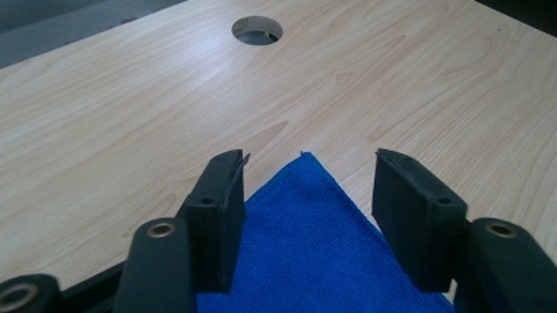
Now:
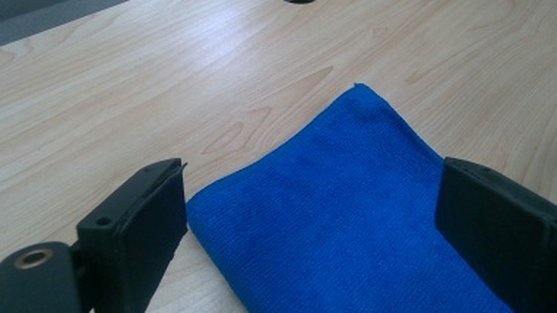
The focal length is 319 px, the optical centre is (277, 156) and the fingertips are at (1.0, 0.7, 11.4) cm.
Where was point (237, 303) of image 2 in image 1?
out of view
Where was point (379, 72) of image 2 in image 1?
[338, 127]
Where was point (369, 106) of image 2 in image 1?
[314, 182]
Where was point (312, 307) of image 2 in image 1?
out of view
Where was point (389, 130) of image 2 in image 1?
[336, 211]
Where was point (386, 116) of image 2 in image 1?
[333, 195]
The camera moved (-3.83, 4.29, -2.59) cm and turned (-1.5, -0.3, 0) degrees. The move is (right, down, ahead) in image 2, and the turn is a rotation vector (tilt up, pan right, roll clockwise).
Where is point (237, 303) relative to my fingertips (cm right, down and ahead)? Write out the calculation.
Match in image 1: out of view, so can't triangulate
Depth by eye ≈ 16.0 cm
Right of the camera = (x - centre x) × depth / focal length = (237 - 277) × 16.0 / 319 = -2.0 cm
Down from the camera = (y - centre y) × depth / focal length = (303 - 156) × 16.0 / 319 = 7.4 cm
From the fingertips = (right, down, depth) - fingertips = (-2.0, 7.4, 16.0) - (1.0, 0.7, 11.4) = (-3.0, 6.7, 4.6) cm
Between the fingers? no
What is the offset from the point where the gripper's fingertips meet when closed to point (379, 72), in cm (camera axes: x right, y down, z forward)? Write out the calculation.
Match in image 1: (338, 127)
Lens distortion: small
With the camera's turn undone = (338, 127) rotated by (1.5, 0.3, 0) degrees = (340, 119)
Shift in y = 119 - 72 = 47 px
Pixels from centre = 119 - 156 = -37 px
Depth = (focal length × move down - pixels from centre × move ahead) / shift = (319 × 4.29 - (-37) × (-2.59)) / 47 = (1368.51 - 95.83) / 47 = 1272.68 / 47 = 27.1 cm
Right of the camera = (x - centre x) × depth / focal length = (379 - 277) × 27.1 / 319 = 8.7 cm
Down from the camera = (y - centre y) × depth / focal length = (72 - 156) × 27.1 / 319 = -7.1 cm
From the fingertips = (right, down, depth) - fingertips = (8.7, -7.1, 27.1) - (1.0, 0.7, 11.4) = (7.7, -7.8, 15.7) cm
Between the fingers? no
